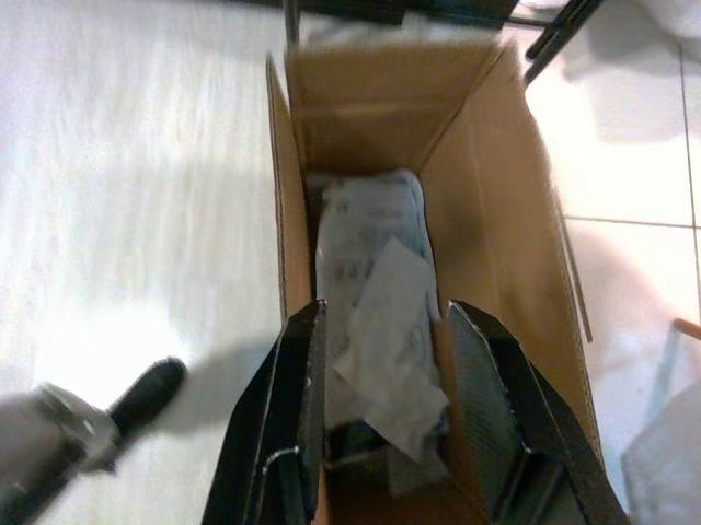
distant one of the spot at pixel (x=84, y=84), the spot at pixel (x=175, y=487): The spot at pixel (x=84, y=84)
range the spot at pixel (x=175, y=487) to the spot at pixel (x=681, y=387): 81 cm
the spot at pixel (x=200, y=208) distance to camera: 71 cm
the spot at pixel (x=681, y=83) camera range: 85 cm
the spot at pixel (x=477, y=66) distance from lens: 36 cm
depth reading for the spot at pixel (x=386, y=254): 60 cm
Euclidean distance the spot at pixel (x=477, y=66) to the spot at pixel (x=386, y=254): 29 cm
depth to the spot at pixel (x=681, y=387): 74 cm
